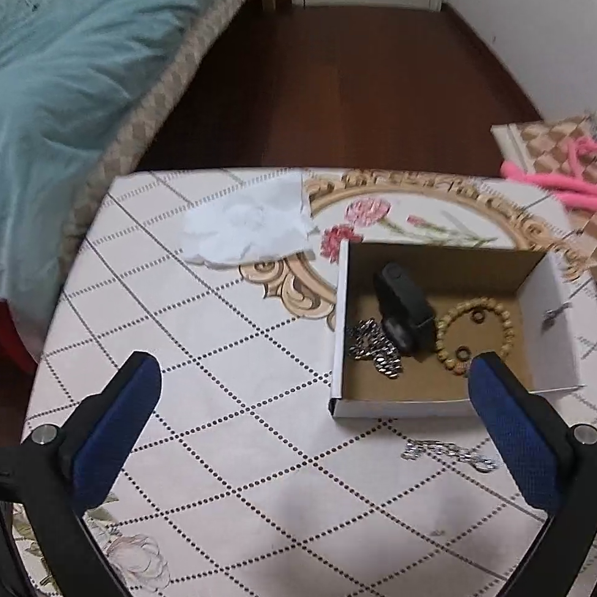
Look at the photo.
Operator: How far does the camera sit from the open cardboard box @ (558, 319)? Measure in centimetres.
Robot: Depth: 24.1 centimetres.
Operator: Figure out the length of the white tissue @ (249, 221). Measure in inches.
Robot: I'd say 5.1 inches.
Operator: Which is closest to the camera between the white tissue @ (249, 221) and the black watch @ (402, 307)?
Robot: The black watch is nearer.
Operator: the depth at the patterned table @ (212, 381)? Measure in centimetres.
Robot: I'd say 28.2 centimetres.
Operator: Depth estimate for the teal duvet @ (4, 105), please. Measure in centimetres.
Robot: About 29.2 centimetres from the camera.
